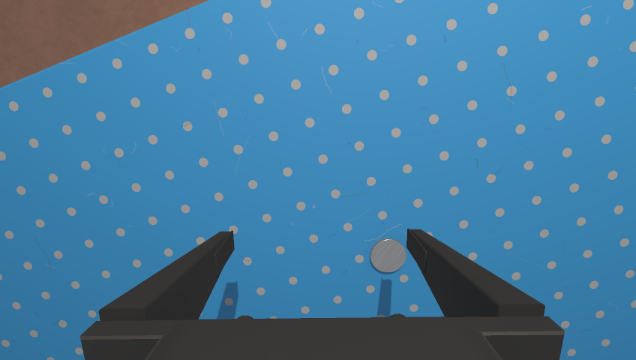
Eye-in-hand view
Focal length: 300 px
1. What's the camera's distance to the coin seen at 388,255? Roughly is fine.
18 cm.
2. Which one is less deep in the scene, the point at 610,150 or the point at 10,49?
The point at 610,150.
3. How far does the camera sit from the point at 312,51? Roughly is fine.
It's about 16 cm away.
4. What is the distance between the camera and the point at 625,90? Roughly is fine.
Roughly 16 cm.
